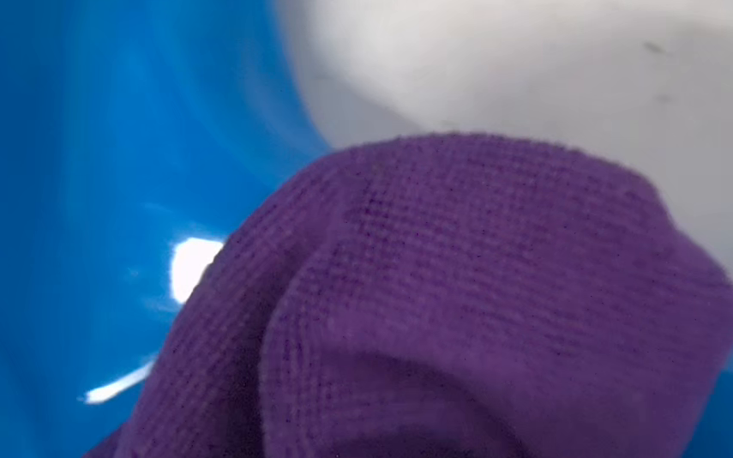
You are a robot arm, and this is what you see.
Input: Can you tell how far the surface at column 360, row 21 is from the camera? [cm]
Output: about 11.9 cm
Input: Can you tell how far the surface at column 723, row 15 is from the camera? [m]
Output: about 0.098 m
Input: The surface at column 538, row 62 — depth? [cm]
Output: about 10.9 cm
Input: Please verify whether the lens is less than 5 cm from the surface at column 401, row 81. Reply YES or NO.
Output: NO
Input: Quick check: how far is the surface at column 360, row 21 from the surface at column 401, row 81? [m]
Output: about 0.015 m
